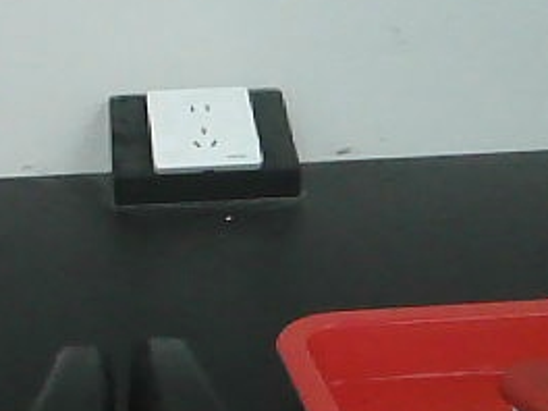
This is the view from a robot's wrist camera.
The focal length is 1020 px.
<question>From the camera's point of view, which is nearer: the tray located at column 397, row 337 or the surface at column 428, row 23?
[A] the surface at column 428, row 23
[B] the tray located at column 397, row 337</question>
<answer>[B]</answer>
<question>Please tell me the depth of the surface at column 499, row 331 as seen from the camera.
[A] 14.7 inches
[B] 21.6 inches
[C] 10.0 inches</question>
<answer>[B]</answer>
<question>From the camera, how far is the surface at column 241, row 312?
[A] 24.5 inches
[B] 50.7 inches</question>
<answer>[A]</answer>
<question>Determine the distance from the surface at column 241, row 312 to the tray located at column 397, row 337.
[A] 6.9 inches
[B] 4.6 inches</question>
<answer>[B]</answer>
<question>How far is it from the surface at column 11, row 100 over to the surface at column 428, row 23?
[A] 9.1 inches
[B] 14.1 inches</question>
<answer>[B]</answer>
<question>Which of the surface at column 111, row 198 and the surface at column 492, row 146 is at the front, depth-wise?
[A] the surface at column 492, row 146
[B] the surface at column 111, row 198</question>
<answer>[B]</answer>
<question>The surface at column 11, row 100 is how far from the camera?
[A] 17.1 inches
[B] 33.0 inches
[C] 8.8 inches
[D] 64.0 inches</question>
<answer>[B]</answer>
